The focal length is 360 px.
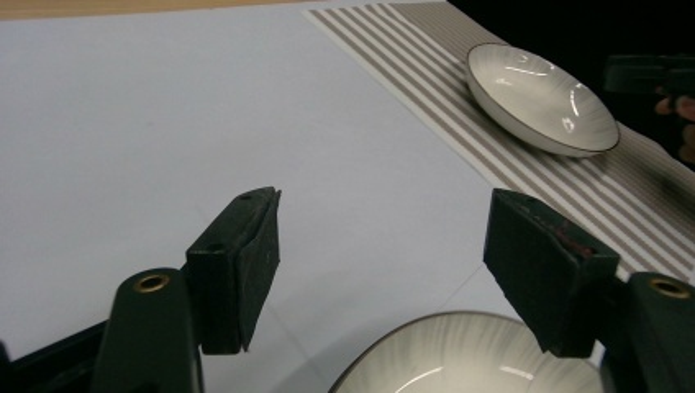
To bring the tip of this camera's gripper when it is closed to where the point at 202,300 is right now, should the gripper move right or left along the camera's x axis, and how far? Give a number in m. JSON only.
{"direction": "left", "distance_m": 0.038}

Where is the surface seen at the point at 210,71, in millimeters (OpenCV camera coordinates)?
(-114, -105, 294)

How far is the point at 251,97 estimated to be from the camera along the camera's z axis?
289mm

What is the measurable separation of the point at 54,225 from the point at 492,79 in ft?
1.46

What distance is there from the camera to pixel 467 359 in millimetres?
170

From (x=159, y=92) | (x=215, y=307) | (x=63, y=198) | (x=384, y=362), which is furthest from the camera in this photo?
(x=159, y=92)

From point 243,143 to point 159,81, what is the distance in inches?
3.36

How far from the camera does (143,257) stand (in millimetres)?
184

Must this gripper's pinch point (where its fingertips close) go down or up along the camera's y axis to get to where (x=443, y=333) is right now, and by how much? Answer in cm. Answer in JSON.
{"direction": "down", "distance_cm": 5.7}

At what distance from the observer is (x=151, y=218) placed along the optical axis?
198 mm

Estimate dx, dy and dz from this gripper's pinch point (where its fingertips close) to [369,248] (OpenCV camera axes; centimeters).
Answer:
(0.4, 2.6, 11.7)

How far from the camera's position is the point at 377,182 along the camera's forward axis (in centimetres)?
27.0

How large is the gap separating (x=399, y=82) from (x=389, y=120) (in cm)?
6.8

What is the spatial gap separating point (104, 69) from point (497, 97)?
0.38m

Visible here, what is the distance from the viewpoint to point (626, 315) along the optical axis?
61 millimetres

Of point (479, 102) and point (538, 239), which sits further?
point (479, 102)

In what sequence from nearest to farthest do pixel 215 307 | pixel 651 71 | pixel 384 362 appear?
pixel 215 307
pixel 384 362
pixel 651 71

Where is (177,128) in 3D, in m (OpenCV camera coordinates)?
(-0.118, -0.047, 0.245)

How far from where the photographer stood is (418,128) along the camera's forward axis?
32.9 cm

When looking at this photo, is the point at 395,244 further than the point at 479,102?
No

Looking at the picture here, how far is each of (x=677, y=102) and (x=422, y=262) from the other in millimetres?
298

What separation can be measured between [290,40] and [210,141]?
0.563 feet

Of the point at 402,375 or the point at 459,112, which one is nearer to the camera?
the point at 402,375

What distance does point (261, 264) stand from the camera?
0.08 m

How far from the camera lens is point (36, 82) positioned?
23.3cm

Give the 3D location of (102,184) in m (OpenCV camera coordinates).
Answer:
(-0.141, -0.007, 0.202)

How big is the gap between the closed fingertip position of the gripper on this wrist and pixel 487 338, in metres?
0.11
